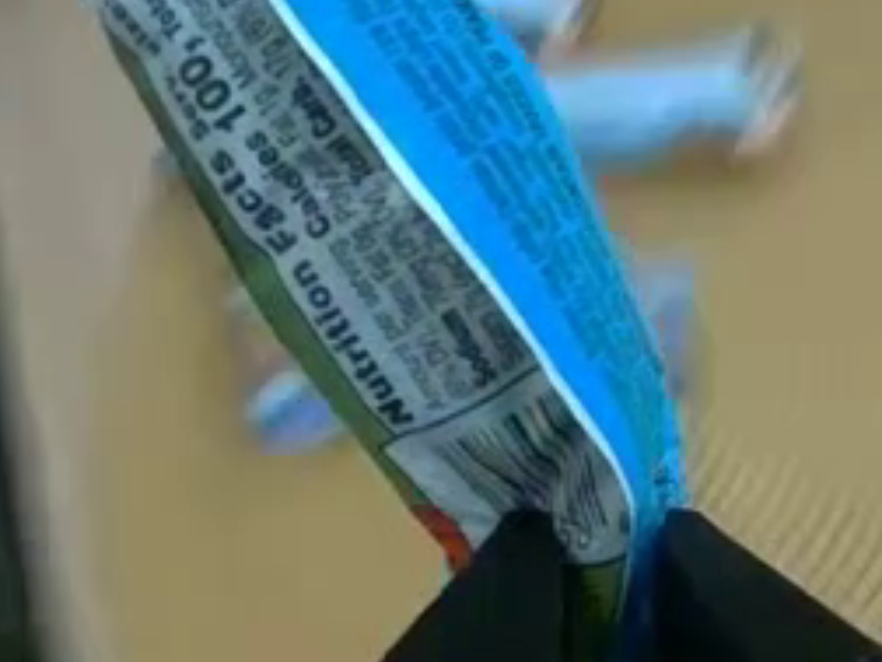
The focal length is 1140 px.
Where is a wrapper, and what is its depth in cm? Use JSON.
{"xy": [313, 113], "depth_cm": 9.5}
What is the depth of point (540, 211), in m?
0.100
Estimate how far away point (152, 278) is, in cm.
43.7
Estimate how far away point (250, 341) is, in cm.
39.2
